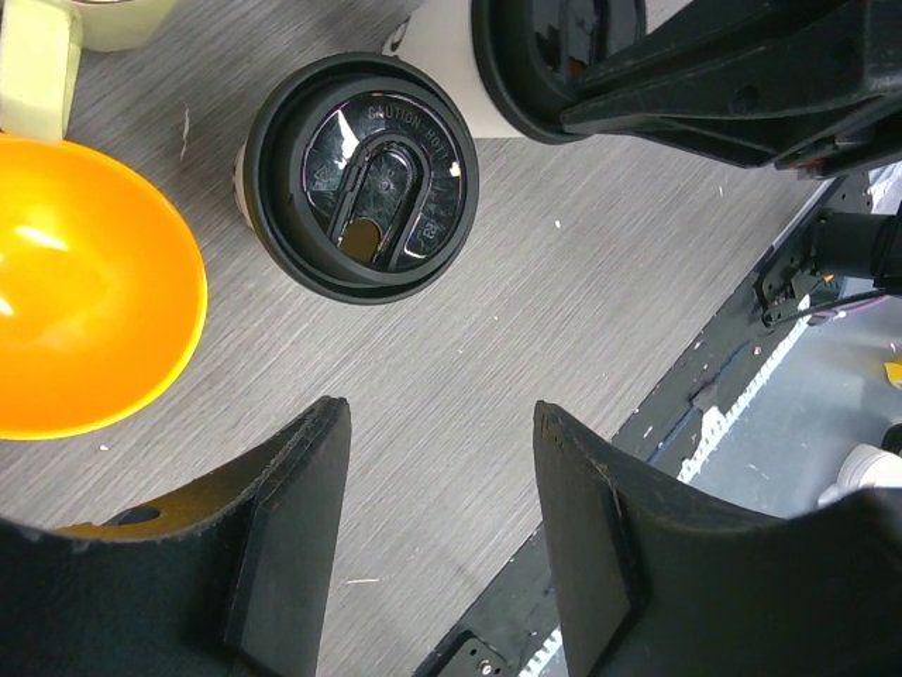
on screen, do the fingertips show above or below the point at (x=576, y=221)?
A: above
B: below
B
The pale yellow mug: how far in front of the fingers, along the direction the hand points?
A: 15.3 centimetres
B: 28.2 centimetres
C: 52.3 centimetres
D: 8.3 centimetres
D
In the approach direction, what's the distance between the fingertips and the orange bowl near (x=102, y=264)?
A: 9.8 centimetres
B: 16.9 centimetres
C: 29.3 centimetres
A
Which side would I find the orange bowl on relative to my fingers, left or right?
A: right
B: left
B
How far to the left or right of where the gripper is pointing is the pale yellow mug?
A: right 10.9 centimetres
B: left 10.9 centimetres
B
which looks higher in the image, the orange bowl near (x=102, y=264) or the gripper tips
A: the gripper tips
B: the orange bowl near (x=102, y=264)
B
